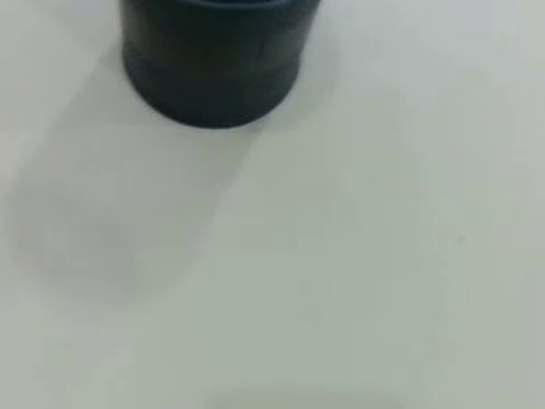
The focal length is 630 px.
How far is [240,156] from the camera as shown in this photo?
0.913 feet

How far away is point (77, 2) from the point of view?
0.289 metres

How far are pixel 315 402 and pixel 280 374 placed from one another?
1.9 centimetres

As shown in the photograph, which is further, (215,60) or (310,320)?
(310,320)

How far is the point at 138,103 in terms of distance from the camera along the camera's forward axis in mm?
279

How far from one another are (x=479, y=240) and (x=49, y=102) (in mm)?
205

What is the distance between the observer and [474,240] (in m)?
0.283

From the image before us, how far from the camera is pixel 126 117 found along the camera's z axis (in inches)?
10.86

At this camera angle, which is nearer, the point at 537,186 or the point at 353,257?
the point at 353,257

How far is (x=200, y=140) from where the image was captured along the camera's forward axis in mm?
278

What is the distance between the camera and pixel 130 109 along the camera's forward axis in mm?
277

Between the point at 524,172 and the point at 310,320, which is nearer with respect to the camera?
the point at 310,320

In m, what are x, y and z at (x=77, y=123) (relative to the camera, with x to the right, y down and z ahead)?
(-0.086, -0.038, 0.272)

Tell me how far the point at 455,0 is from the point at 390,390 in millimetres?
203

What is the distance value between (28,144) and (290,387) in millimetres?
155

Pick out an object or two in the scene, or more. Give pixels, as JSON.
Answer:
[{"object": "small black wire-mesh pen holder", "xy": [217, 55]}]

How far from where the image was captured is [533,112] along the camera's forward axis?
1.008 ft

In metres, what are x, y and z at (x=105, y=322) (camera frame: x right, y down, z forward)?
(-0.069, 0.047, 0.251)
